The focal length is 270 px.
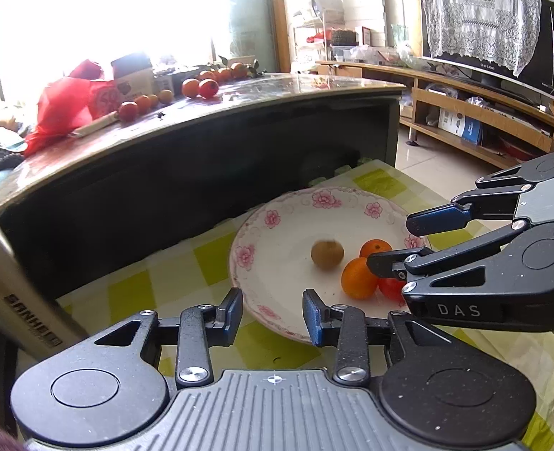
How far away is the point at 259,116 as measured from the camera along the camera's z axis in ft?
0.880

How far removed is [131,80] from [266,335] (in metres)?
0.563

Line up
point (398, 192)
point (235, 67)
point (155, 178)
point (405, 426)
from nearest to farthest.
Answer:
point (405, 426) → point (155, 178) → point (398, 192) → point (235, 67)

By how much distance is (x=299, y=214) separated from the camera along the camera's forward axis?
293 mm

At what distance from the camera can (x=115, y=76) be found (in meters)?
0.439

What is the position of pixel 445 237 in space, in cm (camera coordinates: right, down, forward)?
(19.1, 1.3, 26.0)

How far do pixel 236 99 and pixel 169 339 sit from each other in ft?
0.884

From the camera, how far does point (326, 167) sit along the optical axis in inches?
14.42

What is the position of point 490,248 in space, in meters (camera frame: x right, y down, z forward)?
(0.095, 0.010, 0.091)

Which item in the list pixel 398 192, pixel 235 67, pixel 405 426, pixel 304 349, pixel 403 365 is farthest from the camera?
pixel 235 67

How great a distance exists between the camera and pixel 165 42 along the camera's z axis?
1.932 m

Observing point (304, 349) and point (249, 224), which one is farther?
point (249, 224)

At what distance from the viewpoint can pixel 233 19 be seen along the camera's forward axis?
2.092 meters

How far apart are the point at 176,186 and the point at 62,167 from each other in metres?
0.123

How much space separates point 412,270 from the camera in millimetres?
127

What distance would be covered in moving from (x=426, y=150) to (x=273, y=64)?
209.9 cm

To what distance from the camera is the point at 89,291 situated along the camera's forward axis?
0.828 ft

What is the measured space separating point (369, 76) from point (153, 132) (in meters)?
1.571

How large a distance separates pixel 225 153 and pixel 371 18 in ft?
6.198

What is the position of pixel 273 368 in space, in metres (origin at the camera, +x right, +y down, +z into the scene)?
(-0.003, 0.110, 0.186)

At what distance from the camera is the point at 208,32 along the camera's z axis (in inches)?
81.08

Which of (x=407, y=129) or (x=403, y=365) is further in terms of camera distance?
(x=407, y=129)

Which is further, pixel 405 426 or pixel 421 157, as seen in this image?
pixel 421 157
